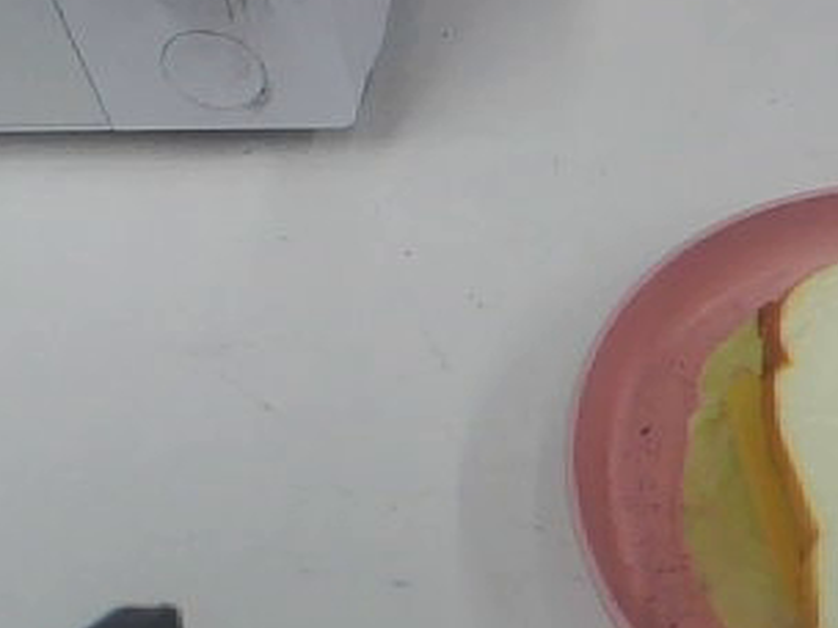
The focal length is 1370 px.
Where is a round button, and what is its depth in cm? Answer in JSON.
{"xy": [213, 67], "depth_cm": 48.9}
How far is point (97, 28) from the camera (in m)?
0.478
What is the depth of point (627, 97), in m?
0.540
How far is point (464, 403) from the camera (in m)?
0.453
